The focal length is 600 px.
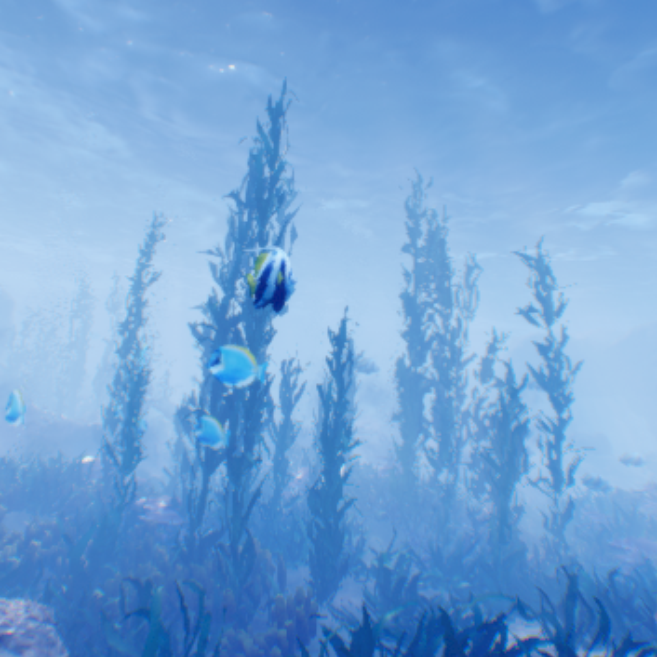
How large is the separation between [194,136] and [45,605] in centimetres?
1826

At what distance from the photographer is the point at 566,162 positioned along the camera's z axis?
21.9 metres

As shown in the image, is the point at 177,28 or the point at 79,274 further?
the point at 79,274

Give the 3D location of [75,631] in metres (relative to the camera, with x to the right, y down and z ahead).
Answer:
(-3.45, 4.01, 8.46)

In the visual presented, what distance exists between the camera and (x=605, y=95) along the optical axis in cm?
1691

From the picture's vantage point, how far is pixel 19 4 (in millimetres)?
14291

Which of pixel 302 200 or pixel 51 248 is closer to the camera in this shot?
pixel 302 200

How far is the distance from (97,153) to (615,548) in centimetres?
2323

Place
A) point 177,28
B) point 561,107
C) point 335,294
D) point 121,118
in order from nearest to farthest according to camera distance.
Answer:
point 177,28, point 561,107, point 121,118, point 335,294

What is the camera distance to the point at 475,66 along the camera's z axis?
1580cm

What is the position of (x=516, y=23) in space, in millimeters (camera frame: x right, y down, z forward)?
(4524, -7434, 13796)

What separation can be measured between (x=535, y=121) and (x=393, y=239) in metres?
16.5

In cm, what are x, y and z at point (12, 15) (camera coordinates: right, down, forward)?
(-862, -854, 1481)

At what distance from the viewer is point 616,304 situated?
4964cm

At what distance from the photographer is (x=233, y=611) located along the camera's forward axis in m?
9.09

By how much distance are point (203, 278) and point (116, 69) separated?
38.5 meters

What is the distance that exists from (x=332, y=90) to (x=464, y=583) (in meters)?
13.6

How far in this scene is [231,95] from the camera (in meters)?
18.5

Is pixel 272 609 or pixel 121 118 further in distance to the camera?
pixel 121 118

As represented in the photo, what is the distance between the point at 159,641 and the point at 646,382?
36637 mm

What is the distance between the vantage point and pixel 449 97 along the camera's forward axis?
57.9 ft

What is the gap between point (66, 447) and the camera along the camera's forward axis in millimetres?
21300

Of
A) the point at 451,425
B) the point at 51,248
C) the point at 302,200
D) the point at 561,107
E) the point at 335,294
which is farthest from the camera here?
the point at 335,294
